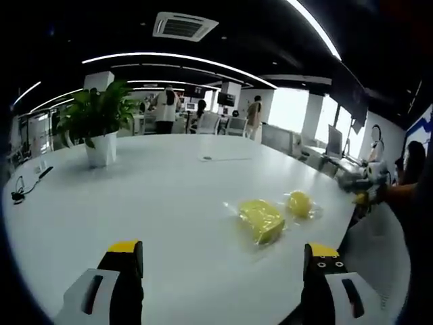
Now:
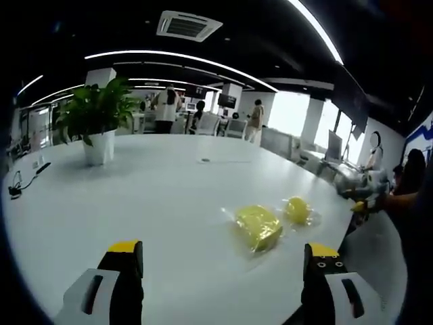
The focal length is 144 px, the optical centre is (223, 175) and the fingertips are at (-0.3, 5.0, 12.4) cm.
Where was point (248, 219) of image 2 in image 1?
[251, 213]
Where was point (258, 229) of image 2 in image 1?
[261, 222]
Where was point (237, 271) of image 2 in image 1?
[240, 266]
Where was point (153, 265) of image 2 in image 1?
[153, 264]
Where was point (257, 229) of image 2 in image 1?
[260, 222]
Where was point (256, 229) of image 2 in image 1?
[259, 223]
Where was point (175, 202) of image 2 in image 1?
[178, 200]
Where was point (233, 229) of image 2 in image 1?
[235, 224]
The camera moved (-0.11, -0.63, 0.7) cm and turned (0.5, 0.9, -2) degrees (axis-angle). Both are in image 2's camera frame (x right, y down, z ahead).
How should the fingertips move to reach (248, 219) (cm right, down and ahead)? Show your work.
Match in image 1: (251, 213)
Lens distortion: small
Corrected for the turn = (251, 213) rotated by (-0.5, -0.9, 2) degrees = (247, 215)
Disparity in y = 215 - 219 = -4 px, too small to triangulate
Depth ≈ 27.5 cm
Right of the camera ≈ 5.1 cm
Down from the camera ≈ 8.9 cm
Offset = (right, down, depth) - fingertips = (5.1, 8.9, 27.5) - (-0.3, 5.0, 12.4) = (5.4, 3.9, 15.1) cm
Would the fingertips close on that exact spot? no
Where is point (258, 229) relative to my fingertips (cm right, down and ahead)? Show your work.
Match in image 1: (261, 222)
Lens distortion: small
Corrected for the turn = (261, 222) rotated by (-0.5, -0.9, 2) degrees = (257, 224)
Disparity in y = 224 - 229 = -5 px, too small to triangulate
Depth ≈ 25.2 cm
Right of the camera ≈ 6.5 cm
Down from the camera ≈ 10.3 cm
Offset = (right, down, depth) - fingertips = (6.5, 10.3, 25.2) - (-0.3, 5.0, 12.4) = (6.8, 5.3, 12.8) cm
Would the fingertips close on that exact spot? no
